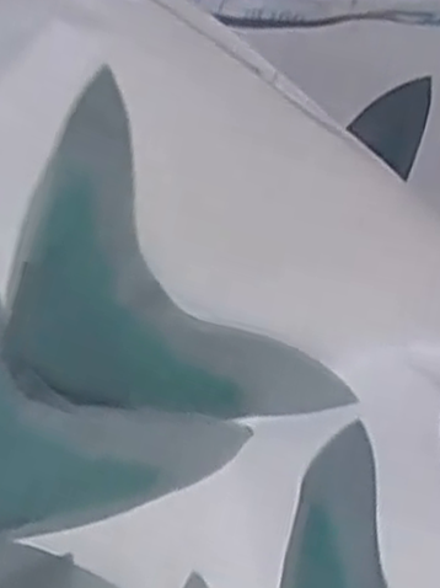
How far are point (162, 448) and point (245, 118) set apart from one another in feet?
0.488

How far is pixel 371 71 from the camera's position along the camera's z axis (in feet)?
2.017

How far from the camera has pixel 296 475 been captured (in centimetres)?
39.9

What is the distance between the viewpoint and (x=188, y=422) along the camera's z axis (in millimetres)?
415

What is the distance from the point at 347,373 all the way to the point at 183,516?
9.5 cm

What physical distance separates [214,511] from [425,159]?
1.286 feet

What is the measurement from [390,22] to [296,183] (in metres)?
0.244

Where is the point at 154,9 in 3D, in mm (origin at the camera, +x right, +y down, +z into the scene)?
(-27, -117, 377)

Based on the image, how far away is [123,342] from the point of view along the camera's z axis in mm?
416

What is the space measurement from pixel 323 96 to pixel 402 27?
0.215ft

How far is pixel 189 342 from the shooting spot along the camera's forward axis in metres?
0.416

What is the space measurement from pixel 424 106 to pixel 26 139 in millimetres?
279

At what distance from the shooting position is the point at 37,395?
16.22 inches

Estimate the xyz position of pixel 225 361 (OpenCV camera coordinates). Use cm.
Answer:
(0.2, 3.0, 41.6)

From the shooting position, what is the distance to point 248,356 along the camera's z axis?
416 millimetres

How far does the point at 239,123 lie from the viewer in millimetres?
390

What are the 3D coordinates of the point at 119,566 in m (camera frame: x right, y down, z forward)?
(-0.042, 0.114, 0.383)

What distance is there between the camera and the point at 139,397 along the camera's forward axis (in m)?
0.416
